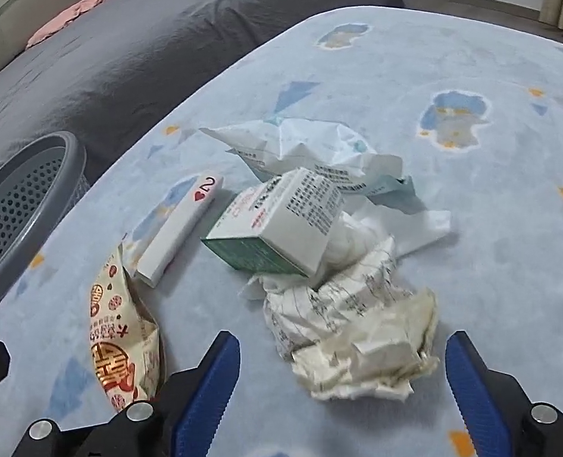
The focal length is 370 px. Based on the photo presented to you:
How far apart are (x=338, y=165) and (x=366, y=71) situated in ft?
0.666

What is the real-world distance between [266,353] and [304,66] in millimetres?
298

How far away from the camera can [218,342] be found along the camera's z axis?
0.110 metres

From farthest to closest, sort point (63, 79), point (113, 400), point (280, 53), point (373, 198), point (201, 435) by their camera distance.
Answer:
point (63, 79) → point (280, 53) → point (373, 198) → point (113, 400) → point (201, 435)

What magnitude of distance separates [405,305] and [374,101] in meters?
0.207

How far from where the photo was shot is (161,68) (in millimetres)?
593

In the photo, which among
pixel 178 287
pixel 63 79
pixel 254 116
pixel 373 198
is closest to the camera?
pixel 373 198

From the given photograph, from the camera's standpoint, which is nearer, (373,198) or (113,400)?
(113,400)

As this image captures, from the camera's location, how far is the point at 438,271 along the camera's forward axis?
0.179 meters

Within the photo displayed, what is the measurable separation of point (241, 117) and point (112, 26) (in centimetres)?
74.6

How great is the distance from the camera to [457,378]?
93 millimetres

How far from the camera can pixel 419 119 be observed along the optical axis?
0.261 m

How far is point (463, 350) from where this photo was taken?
0.093 m

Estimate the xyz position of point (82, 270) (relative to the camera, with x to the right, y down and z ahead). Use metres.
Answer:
(-0.155, 0.029, 0.252)

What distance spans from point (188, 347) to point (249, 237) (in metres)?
0.083

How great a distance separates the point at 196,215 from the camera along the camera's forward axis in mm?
235

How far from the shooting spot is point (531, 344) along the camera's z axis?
13.9 cm

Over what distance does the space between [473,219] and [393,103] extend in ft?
0.445

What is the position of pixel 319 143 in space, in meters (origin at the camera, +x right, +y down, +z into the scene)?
(0.018, -0.043, 0.179)

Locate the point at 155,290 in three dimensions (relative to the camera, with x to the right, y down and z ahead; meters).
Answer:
(-0.081, 0.038, 0.221)

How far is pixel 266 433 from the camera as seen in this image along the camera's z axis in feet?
0.495

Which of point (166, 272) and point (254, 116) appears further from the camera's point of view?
point (254, 116)

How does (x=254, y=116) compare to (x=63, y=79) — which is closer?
(x=254, y=116)
